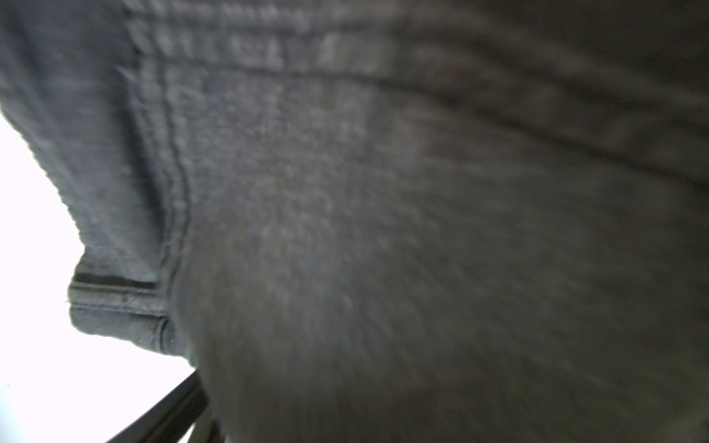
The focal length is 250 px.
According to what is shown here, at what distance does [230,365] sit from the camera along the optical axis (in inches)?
2.80

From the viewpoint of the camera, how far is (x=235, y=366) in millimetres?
70

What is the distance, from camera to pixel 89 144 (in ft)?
0.197

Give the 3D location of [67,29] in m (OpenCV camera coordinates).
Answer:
(-0.059, -0.035, 0.050)

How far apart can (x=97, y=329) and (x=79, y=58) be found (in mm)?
118

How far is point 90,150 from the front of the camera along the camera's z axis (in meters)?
0.061

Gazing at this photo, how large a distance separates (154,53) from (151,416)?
77mm

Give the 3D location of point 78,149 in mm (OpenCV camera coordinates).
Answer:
(-69, -15, 61)

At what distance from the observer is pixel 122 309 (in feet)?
0.364

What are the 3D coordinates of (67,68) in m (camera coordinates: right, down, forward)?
(-0.062, -0.029, 0.052)

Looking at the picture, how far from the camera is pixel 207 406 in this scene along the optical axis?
0.217 ft

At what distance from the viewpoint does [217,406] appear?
0.232 feet

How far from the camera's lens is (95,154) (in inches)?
2.43

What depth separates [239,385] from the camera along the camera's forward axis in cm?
6.9

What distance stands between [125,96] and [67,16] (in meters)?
0.014
